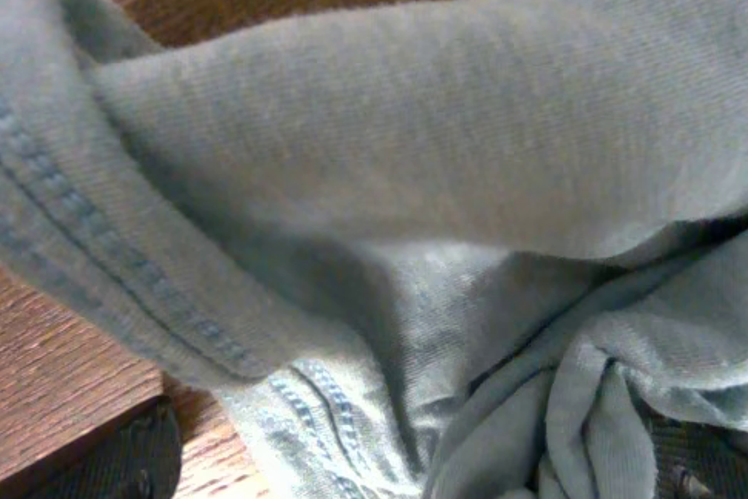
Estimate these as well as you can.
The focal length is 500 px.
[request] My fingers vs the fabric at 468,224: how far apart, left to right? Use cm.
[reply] 0.8 centimetres to the right
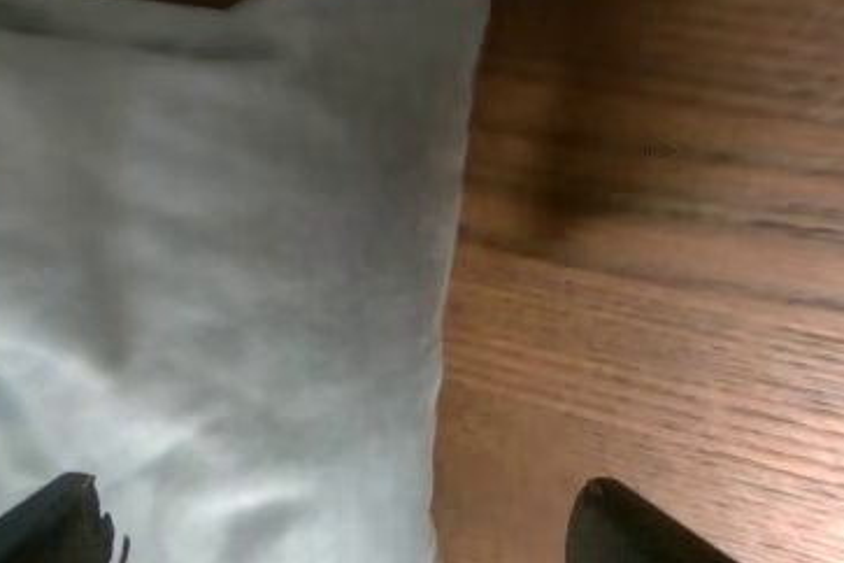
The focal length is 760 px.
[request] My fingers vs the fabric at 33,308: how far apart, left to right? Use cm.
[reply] 5.9 centimetres to the left
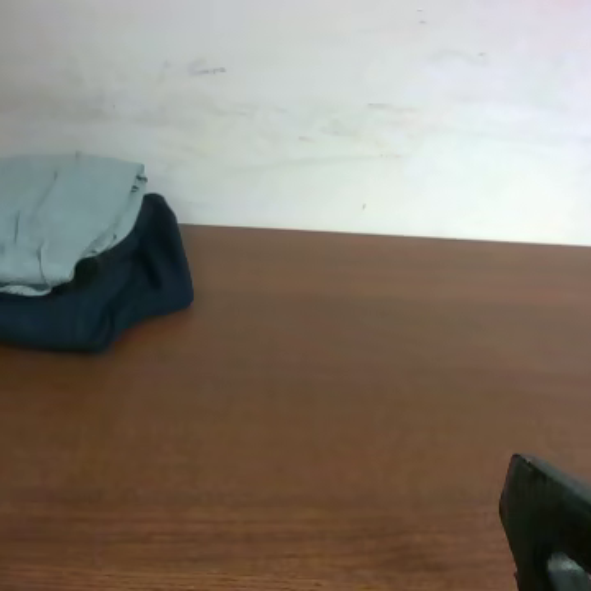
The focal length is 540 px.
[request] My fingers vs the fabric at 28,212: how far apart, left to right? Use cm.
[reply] 17.8 centimetres to the left
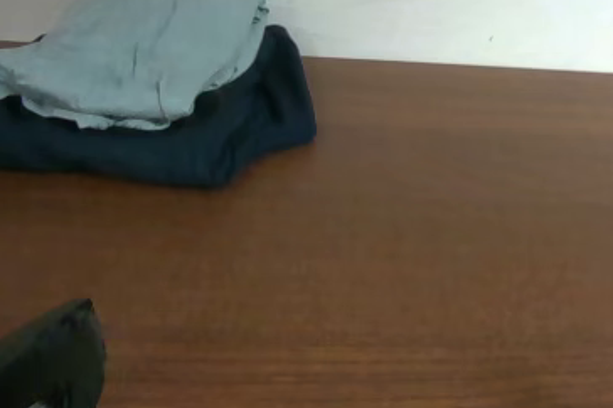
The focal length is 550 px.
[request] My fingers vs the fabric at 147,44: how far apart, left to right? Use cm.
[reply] 17.8 centimetres to the left
